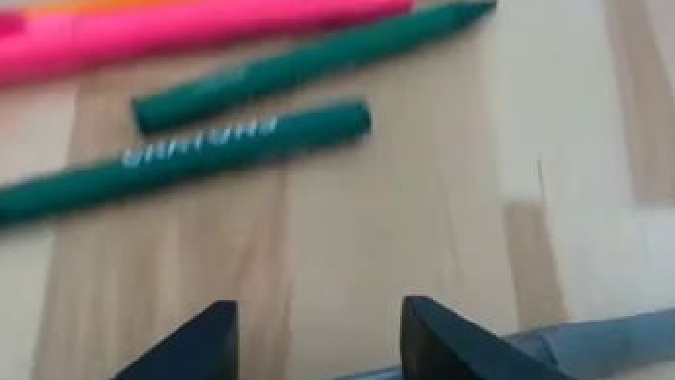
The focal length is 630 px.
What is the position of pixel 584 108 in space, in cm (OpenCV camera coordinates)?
(5.0, -1.7, 13.7)

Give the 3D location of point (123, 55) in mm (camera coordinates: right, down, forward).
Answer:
(-44, -28, 127)

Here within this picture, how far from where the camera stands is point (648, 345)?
0.374 feet

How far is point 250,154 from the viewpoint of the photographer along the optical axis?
0.393 feet

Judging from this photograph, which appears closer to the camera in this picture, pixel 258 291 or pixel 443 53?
pixel 258 291

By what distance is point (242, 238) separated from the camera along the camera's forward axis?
0.380 feet

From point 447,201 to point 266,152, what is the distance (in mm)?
36

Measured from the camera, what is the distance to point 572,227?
0.412 feet

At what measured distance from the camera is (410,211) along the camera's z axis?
0.402 ft

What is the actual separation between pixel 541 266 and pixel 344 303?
0.04m

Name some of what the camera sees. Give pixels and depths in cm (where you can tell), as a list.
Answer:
- pink marker [86, 30]: 12.3 cm
- grey pen [555, 359]

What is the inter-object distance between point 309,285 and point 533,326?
0.04 m

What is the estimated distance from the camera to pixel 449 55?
139 millimetres

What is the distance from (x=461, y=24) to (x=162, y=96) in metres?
0.07

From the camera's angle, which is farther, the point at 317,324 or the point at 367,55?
the point at 367,55

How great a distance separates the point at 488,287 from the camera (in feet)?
0.39

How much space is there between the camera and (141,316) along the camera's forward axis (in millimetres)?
107
